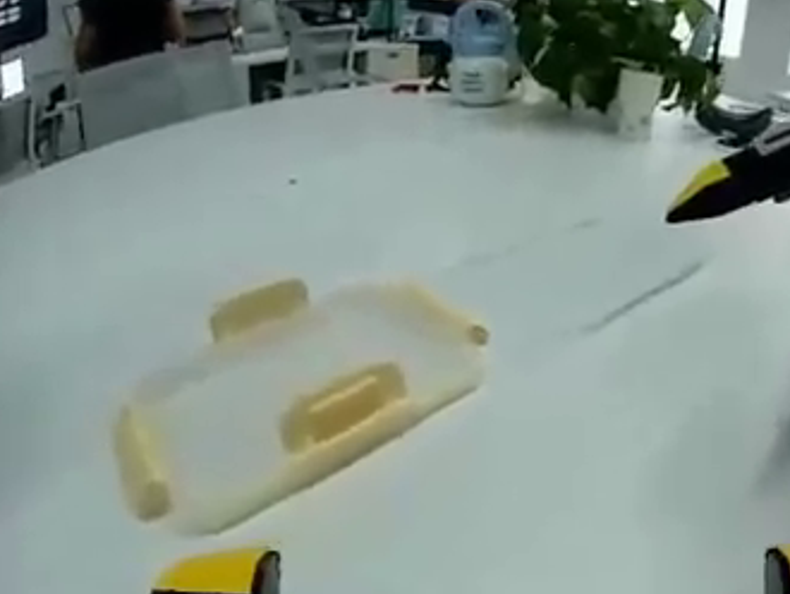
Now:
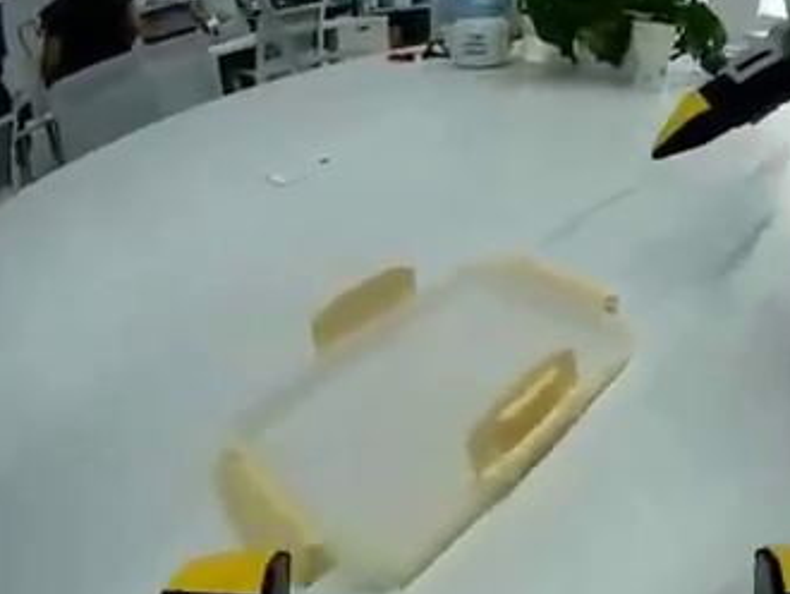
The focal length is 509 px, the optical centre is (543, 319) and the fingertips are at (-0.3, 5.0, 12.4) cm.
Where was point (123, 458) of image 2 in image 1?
[55, 407]
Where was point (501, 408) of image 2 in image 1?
[312, 402]
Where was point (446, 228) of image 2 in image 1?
[386, 251]
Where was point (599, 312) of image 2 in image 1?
[464, 341]
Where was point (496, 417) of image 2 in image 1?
[307, 409]
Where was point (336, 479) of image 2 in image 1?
[197, 446]
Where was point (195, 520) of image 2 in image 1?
[91, 461]
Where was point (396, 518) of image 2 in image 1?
[227, 483]
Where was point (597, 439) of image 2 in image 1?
[414, 449]
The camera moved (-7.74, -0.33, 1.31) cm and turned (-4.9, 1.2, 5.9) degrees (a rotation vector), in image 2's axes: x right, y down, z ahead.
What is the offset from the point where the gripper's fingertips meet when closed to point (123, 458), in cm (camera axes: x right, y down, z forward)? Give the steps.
In image 1: (55, 407)
Lens distortion: too large to triangulate
Estimated depth ≈ 16.9 cm
Right of the camera ≈ -19.6 cm
Down from the camera ≈ 6.5 cm
Offset = (right, down, depth) − fingertips = (-19.6, 6.5, 16.9) − (-0.3, 5.0, 12.4) = (-19.3, 1.5, 4.5) cm
If I closed now, would that point be between the fingertips? no
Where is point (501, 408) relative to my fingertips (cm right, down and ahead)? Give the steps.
In image 1: (312, 402)
Lens distortion: too large to triangulate
Estimated depth ≈ 17.0 cm
Right of the camera = (x − centre x) × depth / focal length = (501 − 543) × 17.0 / 509 = -1.4 cm
Down from the camera = (y − centre y) × depth / focal length = (408 − 319) × 17.0 / 509 = 3.0 cm
Offset = (right, down, depth) − fingertips = (-1.4, 3.0, 17.0) − (-0.3, 5.0, 12.4) = (-1.1, -2.0, 4.6) cm
If I closed now, would that point be between the fingertips? no
